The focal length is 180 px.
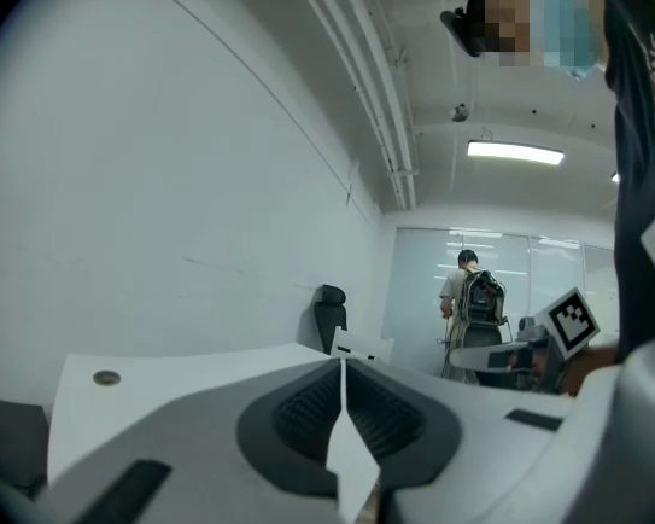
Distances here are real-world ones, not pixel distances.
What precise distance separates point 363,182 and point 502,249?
7.621 ft

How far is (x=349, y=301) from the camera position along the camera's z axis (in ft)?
6.86

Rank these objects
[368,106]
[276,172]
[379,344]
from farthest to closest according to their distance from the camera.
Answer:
[368,106] > [276,172] > [379,344]

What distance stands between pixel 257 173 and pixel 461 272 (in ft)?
5.14

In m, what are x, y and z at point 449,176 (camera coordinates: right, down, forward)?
(2.128, -1.549, 2.674)

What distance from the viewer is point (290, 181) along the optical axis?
1150 millimetres

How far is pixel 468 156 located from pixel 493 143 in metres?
1.20

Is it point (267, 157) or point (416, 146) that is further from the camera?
point (416, 146)

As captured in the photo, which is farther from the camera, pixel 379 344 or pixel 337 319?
pixel 337 319

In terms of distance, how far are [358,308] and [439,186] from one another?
2510mm

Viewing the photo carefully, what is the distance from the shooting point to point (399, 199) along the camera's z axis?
266.7 centimetres

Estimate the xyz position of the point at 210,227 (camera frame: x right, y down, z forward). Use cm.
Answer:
(-52.5, -15.7, 74.8)

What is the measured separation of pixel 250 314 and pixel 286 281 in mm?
326

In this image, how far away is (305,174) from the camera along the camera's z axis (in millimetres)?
1275

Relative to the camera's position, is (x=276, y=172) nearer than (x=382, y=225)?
Yes

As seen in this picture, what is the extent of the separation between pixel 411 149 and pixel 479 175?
1475mm

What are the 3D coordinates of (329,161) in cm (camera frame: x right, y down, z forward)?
(1.1, -91.3, 153.8)

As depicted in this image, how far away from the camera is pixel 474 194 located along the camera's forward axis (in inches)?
94.92

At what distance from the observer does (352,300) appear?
85.14 inches

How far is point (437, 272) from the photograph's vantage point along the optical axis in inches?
95.81

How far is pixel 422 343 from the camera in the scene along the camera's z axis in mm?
2268

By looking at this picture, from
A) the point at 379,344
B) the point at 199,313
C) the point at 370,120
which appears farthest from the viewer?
the point at 370,120

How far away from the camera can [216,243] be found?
2.558ft
